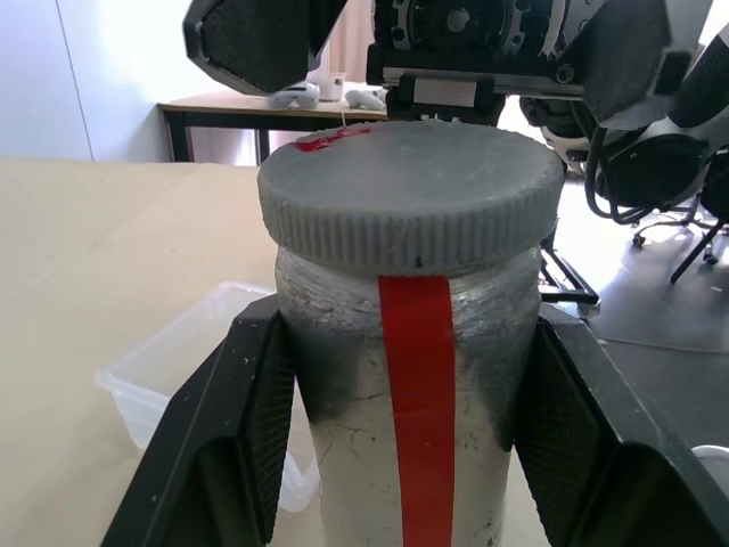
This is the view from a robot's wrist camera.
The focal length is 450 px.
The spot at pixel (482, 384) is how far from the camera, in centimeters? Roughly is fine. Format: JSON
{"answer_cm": 7}
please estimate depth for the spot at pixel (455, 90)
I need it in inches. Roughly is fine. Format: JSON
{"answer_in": 5}
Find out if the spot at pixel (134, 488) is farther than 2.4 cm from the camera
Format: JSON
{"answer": true}
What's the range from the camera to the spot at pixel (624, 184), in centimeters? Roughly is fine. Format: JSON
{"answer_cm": 32}
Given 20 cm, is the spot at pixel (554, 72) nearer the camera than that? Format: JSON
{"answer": true}
